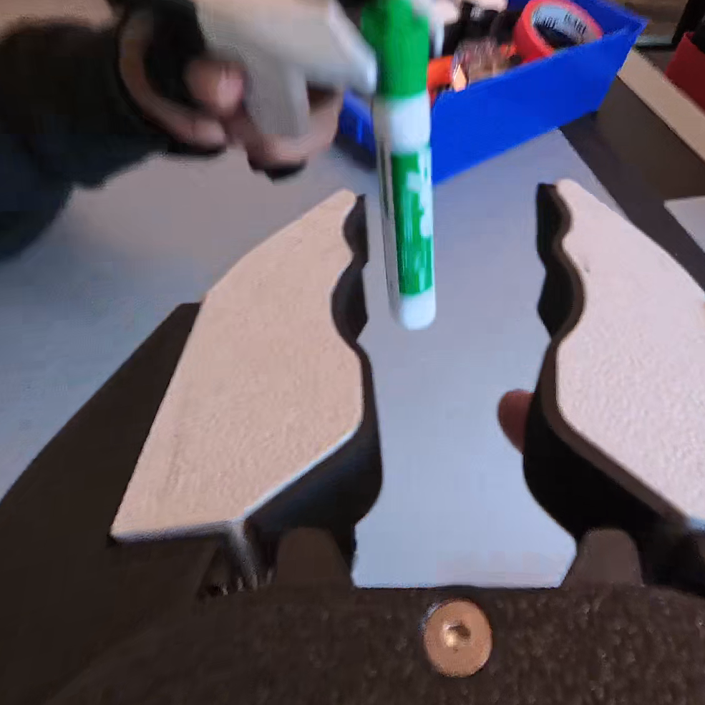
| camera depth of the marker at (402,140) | 6.3 inches |
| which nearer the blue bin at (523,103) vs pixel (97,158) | Pixel (97,158) |
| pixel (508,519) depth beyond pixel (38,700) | 10.1 inches |
